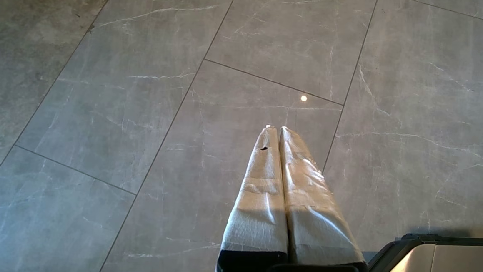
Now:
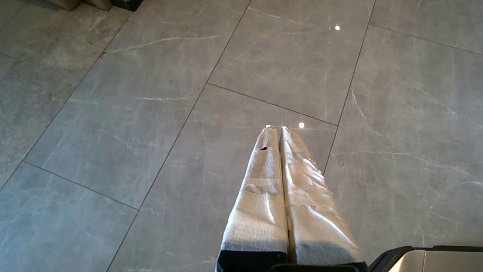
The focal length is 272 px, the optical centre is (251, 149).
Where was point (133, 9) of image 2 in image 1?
out of view
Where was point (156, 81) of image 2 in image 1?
[150, 58]
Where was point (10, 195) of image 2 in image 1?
[4, 180]
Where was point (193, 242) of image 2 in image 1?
[194, 227]
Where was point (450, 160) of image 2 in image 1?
[461, 141]
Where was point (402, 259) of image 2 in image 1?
[410, 253]
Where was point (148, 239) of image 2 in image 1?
[147, 224]
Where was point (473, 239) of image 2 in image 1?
[480, 223]
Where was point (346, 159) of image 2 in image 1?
[351, 141]
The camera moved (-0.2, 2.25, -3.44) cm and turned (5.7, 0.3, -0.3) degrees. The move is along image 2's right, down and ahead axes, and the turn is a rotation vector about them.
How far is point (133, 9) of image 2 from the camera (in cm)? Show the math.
Same point in image 1: out of view, so can't triangulate
Estimated depth ~ 93.6 cm
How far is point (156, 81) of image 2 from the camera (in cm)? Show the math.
Same point in image 1: (150, 58)
Lens distortion: small
Without the rotation = (150, 58) rotated by (-5.7, -0.3, 0.3) degrees = (152, 87)
Parallax in y = 87 - 81 = 6 px, too small to triangulate
Estimated depth ~ 82.8 cm
